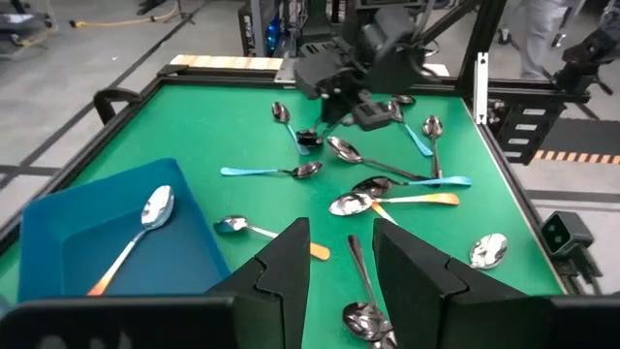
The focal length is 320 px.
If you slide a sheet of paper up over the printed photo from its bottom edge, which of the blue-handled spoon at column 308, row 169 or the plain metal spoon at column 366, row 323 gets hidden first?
the plain metal spoon
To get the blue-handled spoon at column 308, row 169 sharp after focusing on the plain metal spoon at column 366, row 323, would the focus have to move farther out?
yes
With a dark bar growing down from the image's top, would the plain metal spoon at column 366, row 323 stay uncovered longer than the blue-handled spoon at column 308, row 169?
yes
